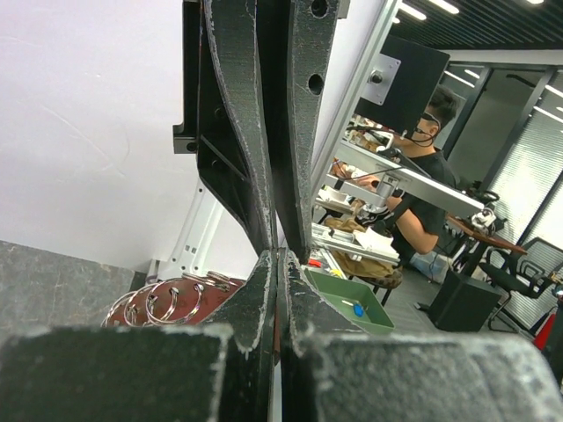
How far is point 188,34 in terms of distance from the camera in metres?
0.18

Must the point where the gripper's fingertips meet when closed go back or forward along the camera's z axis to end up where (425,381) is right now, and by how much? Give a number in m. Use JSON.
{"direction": "back", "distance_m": 0.119}

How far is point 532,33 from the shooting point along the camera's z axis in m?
4.09

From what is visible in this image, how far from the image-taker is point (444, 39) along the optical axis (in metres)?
5.14

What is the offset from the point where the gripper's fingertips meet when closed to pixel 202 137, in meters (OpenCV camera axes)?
(-0.039, -0.057, 0.045)

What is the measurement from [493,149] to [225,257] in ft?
14.66

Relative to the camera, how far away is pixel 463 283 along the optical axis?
2948mm

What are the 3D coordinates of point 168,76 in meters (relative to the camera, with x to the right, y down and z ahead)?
(-0.224, -0.268, 0.751)

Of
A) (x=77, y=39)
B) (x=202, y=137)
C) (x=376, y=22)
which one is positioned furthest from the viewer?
(x=376, y=22)

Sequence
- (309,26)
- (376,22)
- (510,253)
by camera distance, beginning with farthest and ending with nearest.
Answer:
(510,253) > (376,22) > (309,26)

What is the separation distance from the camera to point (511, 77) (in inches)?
176.69

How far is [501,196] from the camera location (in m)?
4.38

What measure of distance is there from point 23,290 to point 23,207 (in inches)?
8.57

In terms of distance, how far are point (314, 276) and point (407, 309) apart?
2.39 m

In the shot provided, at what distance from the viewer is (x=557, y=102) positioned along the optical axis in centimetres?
418.1

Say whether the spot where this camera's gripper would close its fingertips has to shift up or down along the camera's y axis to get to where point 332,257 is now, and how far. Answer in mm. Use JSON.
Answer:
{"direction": "down", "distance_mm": 141}

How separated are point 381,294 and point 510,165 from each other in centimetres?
324.0

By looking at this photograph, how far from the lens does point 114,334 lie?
3.4cm

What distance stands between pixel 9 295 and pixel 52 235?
0.21 metres

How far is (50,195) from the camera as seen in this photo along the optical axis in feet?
2.59

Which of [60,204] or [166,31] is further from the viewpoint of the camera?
[60,204]

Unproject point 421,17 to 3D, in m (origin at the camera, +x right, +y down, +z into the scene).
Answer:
(1.820, -2.521, 4.891)

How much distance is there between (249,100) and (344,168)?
3.052 ft

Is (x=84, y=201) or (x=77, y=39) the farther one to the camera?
(x=84, y=201)

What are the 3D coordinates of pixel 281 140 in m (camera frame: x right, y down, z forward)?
(0.000, -0.033, 0.177)

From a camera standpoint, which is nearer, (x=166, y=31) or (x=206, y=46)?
(x=206, y=46)

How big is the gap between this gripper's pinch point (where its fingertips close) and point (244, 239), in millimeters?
773
